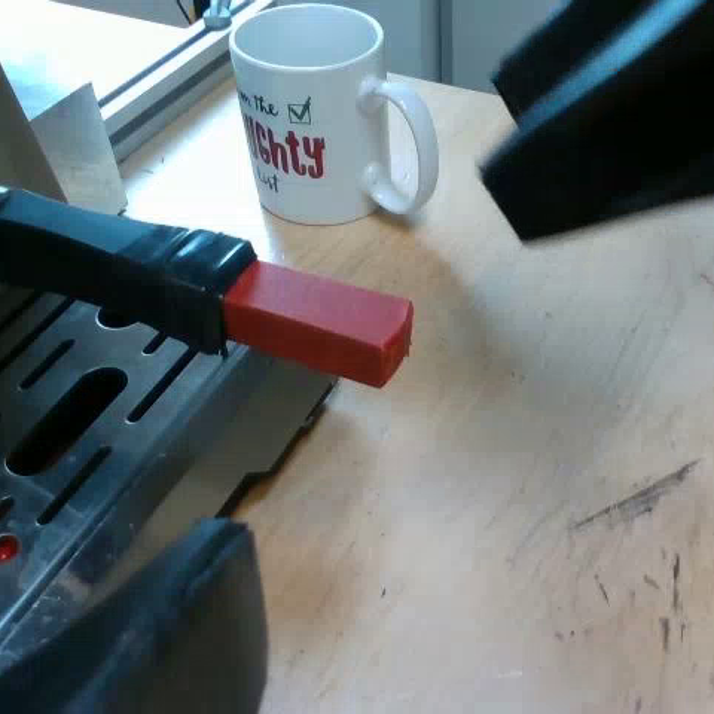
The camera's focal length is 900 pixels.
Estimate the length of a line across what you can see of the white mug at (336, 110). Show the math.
True span ≈ 10.0 cm
Endpoints: (244, 128), (418, 96)
Apparent span = √((418 - 244)² + (128 - 96)²) = 177 px
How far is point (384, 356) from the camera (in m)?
0.226
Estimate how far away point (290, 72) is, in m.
0.453
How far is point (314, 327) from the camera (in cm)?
22.8
